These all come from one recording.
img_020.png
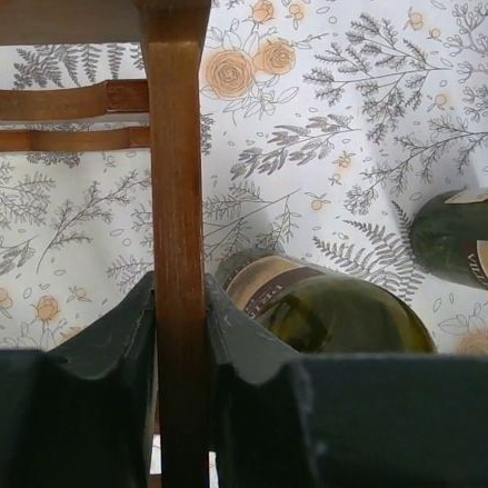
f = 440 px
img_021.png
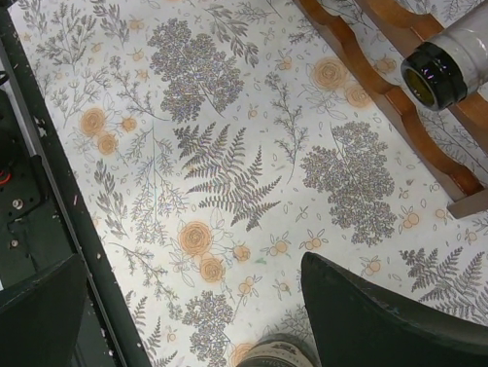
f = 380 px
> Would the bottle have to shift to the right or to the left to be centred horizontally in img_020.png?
left
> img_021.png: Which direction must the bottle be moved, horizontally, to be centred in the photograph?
left
